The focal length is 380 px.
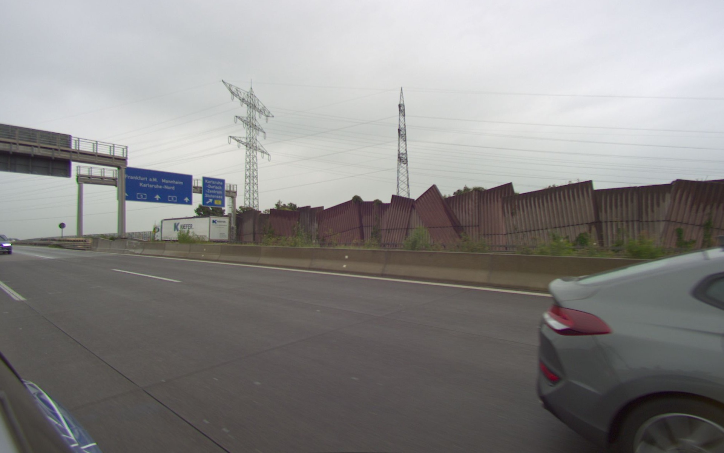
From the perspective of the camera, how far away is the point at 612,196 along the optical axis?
85.7 feet

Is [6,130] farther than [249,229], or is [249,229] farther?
[249,229]

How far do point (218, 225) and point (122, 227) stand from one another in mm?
10956

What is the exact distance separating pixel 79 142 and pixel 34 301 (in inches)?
1147

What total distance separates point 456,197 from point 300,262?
72.7 feet

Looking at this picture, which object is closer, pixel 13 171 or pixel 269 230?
pixel 13 171

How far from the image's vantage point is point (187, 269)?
15.2 metres

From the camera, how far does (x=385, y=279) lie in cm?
1122

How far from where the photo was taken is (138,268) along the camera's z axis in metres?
16.1

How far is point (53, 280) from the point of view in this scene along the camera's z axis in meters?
12.2

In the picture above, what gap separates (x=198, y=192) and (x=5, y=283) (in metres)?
43.1

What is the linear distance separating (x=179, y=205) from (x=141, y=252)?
26.6m

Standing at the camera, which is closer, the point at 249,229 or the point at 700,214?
the point at 700,214

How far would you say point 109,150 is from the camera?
1286 inches

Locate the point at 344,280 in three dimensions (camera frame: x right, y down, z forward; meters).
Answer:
(-0.34, 1.57, 11.04)

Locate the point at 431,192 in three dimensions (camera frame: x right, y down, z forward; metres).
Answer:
(6.96, -2.95, 35.08)

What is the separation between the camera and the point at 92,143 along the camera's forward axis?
104 ft

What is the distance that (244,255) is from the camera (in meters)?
17.6

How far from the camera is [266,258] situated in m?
16.5

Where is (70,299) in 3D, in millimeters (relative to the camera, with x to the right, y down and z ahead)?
(-6479, 1628, 8530)

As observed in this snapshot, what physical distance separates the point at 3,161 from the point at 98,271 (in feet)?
74.2

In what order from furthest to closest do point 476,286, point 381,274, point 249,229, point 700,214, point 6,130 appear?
point 249,229
point 6,130
point 700,214
point 381,274
point 476,286

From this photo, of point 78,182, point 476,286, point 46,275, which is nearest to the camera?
point 476,286
